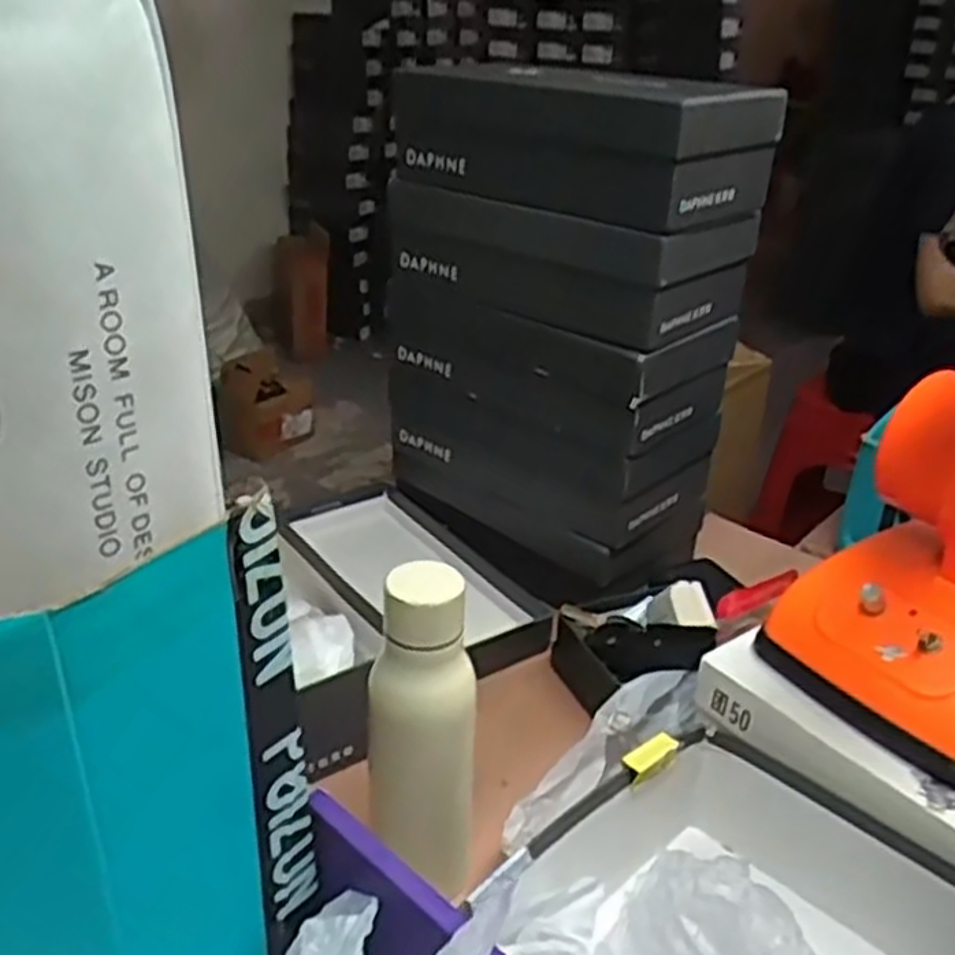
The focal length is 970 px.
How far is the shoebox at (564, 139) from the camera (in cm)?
85.2
